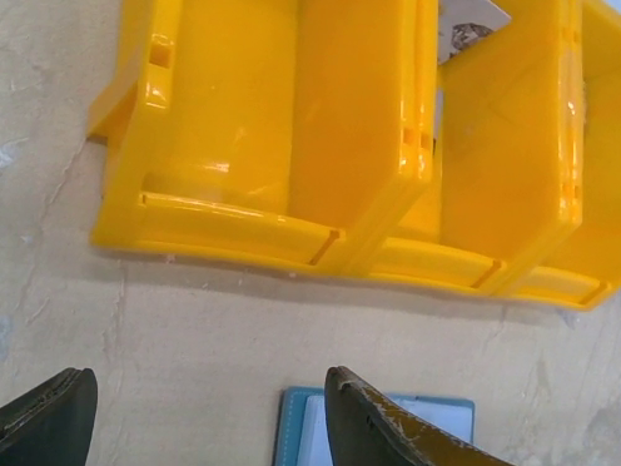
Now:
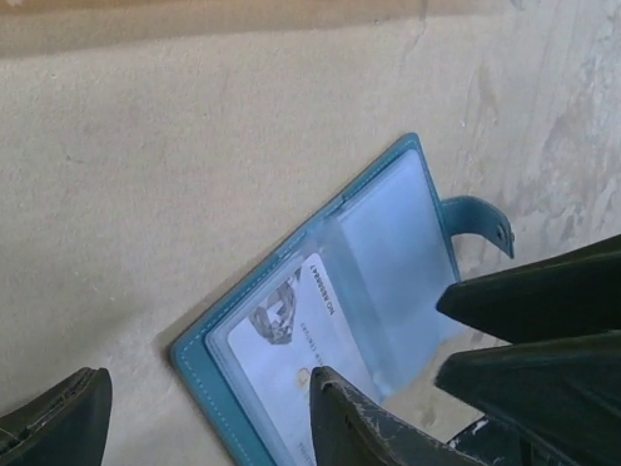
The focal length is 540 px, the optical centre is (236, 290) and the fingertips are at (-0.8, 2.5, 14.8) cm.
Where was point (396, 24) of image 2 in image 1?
[484, 322]
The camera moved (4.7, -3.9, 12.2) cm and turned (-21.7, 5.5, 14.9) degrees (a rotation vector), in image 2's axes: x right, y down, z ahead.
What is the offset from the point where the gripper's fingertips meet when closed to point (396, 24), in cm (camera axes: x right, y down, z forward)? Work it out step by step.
Match in image 1: (484, 322)
Lens distortion: small, but the point shifts too little to triangulate reliably
Estimated depth: about 23.8 cm
Right of the camera: about 7.1 cm
Down from the camera: about -11.9 cm
Offset = (right, down, depth) - fingertips = (7.1, -11.9, 23.8) - (-0.8, 2.5, 14.8) = (7.9, -14.4, 9.0) cm
Between the fingers? no
